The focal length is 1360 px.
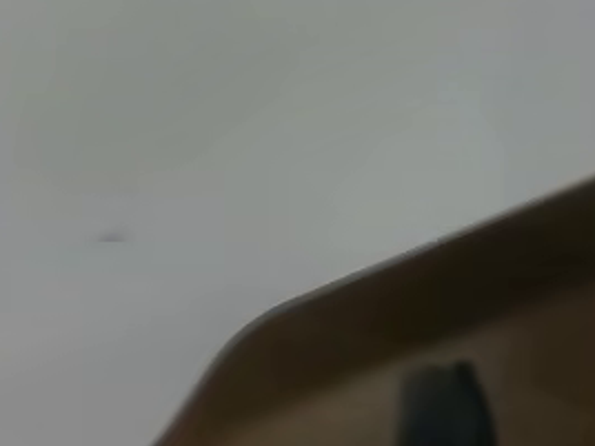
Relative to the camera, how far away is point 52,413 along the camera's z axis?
351 millimetres

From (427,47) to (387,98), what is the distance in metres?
0.019

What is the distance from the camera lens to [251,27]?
0.373 metres

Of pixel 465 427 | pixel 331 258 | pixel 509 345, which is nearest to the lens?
pixel 465 427

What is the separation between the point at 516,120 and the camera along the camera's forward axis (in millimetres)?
367

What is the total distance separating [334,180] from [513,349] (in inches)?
30.67

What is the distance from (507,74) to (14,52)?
135 millimetres

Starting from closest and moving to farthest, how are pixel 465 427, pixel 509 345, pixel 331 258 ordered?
pixel 465 427 < pixel 331 258 < pixel 509 345

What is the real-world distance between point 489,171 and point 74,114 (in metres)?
0.113

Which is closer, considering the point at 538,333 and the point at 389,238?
the point at 389,238

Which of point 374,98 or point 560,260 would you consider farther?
point 560,260

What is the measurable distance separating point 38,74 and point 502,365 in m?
0.796

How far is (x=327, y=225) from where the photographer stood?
0.361m

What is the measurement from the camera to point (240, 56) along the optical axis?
37.2 centimetres

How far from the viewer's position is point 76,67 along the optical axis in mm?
371

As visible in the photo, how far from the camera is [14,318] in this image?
356 millimetres

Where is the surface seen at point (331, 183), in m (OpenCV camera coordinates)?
(0.009, -0.011, 0.364)

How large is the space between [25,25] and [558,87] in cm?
14.7

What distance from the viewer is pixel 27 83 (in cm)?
37.0

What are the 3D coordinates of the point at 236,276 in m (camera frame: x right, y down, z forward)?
(-0.016, 0.014, 0.358)

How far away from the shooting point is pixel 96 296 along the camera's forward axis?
357 mm

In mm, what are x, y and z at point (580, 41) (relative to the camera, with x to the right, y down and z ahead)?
(78, -50, 373)

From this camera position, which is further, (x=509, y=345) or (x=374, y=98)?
(x=509, y=345)
